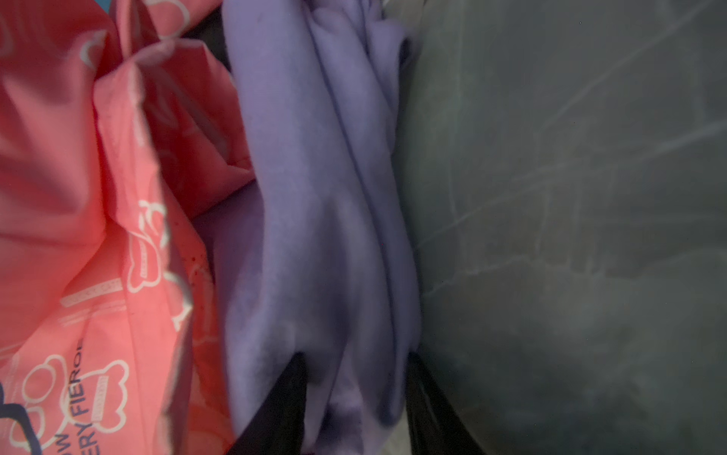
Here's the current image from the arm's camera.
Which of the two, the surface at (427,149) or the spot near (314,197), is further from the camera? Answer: the surface at (427,149)
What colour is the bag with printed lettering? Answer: The bag is coral red.
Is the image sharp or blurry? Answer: Somewhat blurry
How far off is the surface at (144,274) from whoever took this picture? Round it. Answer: about 10cm
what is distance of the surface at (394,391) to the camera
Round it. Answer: about 9cm
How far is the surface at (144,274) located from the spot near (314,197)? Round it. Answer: about 9cm
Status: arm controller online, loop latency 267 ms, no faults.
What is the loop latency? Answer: 267 ms
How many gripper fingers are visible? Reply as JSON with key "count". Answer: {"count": 2}
